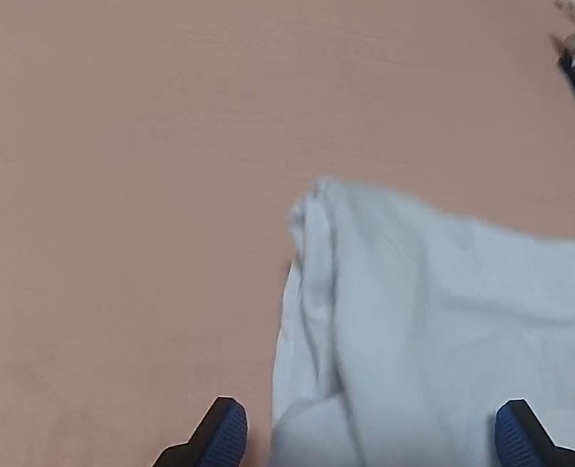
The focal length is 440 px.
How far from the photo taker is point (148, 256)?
0.182 meters

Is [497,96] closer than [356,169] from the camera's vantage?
No

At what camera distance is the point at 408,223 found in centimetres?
17.2

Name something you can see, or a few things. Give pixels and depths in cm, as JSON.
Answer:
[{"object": "folded pale blue cotton garment", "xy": [446, 371], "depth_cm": 13.6}]

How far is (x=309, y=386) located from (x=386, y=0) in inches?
13.60

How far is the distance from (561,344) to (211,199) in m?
0.173

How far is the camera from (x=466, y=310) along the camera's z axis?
0.511 ft

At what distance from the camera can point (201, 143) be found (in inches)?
8.60

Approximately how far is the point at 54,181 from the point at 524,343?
0.732 ft

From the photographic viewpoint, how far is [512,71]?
1.149 ft

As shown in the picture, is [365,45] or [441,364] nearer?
[441,364]

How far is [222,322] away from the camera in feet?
0.573

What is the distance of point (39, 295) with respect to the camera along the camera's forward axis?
161 mm

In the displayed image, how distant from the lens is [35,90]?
214 mm

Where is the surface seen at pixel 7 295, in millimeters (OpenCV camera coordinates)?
(-121, 21, 157)

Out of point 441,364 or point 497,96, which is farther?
point 497,96

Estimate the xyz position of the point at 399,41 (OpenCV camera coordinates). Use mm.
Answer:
(82, -155, 317)

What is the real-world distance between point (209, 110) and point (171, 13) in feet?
0.342
